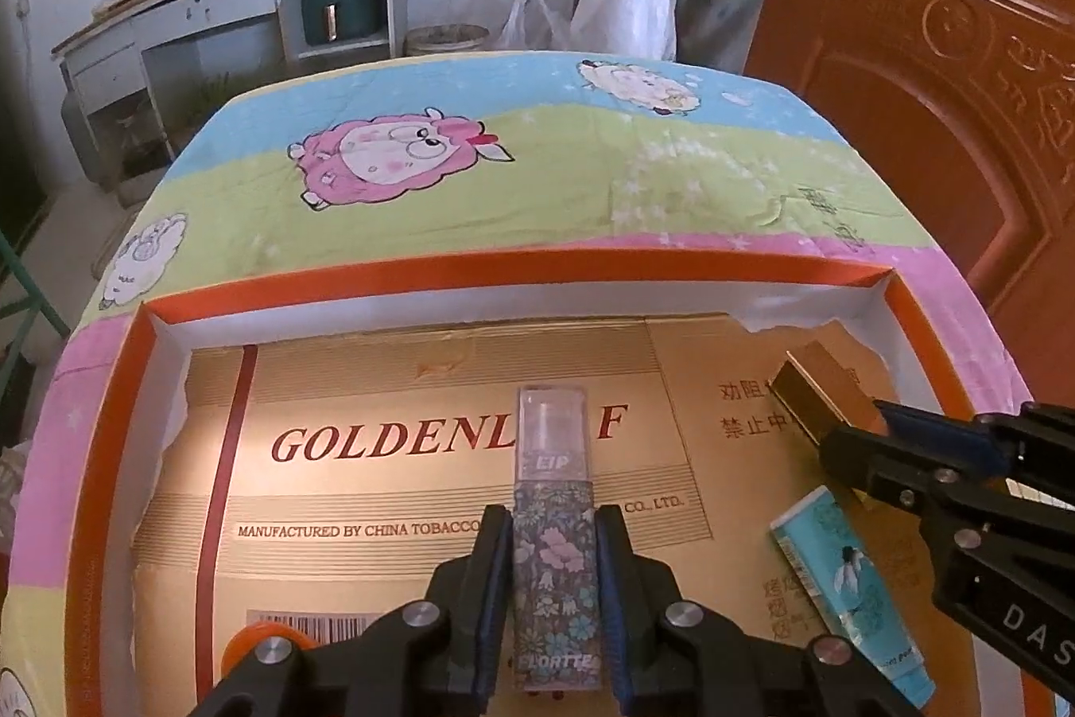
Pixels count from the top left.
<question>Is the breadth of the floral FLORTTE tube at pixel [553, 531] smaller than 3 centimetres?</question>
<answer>Yes.</answer>
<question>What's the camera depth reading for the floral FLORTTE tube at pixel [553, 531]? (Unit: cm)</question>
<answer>10.5 centimetres.</answer>
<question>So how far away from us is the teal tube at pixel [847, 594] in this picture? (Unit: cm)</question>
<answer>11.2 centimetres.</answer>
